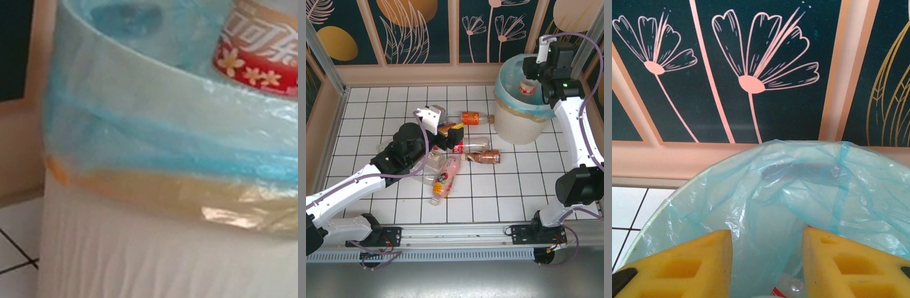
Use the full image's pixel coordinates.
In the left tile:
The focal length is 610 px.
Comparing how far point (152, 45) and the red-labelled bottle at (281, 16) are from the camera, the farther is point (152, 45).
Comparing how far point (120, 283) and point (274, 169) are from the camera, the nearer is point (274, 169).
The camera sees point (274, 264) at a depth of thirteen inches.
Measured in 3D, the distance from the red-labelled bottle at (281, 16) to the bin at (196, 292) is six inches.
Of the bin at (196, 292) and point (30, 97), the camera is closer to the bin at (196, 292).
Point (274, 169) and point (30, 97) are eighteen inches apart.
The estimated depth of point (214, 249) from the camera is thirteen inches.
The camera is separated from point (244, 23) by fourteen inches.
